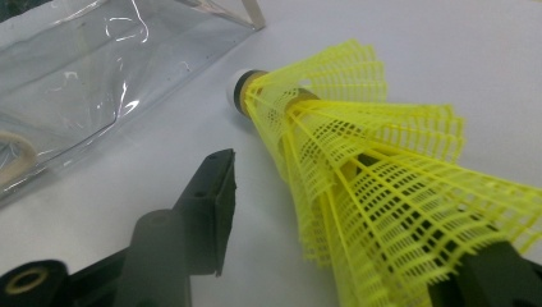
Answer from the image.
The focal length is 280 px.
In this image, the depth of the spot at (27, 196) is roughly 15.0 centimeters.
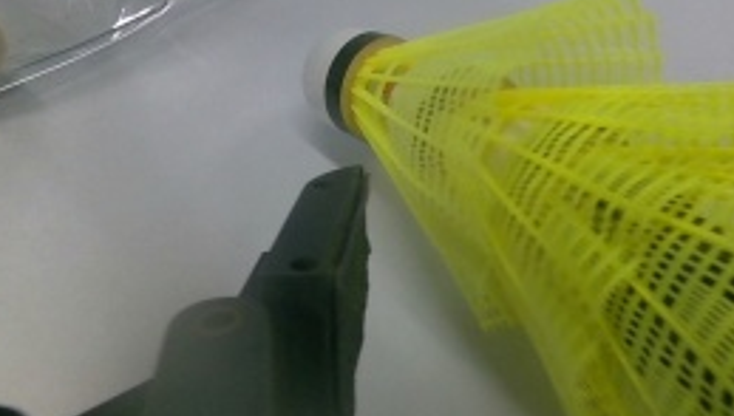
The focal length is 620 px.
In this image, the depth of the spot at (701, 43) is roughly 16.3 centimeters.
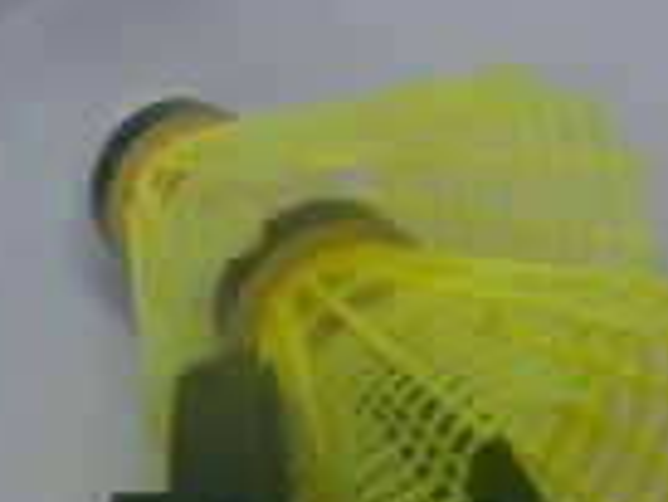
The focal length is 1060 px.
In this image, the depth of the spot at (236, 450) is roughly 8.5 centimeters.
